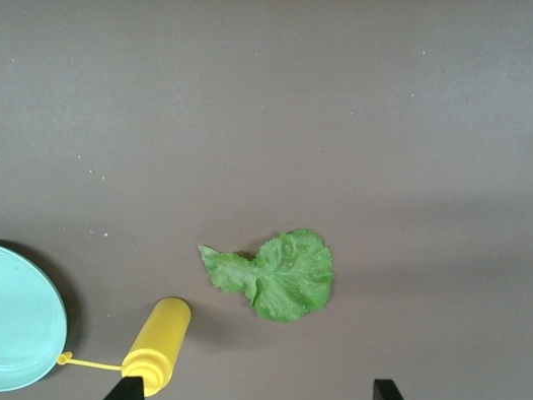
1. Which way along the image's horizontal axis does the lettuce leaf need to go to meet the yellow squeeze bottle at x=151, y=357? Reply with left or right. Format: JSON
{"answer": "left"}
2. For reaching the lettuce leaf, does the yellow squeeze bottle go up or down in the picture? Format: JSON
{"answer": "up"}
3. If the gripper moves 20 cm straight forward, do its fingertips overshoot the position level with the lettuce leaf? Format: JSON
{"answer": false}
